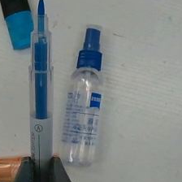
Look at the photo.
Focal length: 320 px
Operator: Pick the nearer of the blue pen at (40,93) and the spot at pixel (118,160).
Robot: The blue pen at (40,93)
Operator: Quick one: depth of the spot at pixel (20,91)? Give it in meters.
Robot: Approximately 0.317 m
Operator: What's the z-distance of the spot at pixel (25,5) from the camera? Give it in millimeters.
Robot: Approximately 313 mm
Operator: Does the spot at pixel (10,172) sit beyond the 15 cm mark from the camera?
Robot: Yes
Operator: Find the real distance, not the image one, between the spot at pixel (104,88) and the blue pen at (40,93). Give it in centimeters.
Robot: Approximately 19.8 cm
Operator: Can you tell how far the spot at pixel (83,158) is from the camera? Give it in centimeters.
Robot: Approximately 28.9 cm
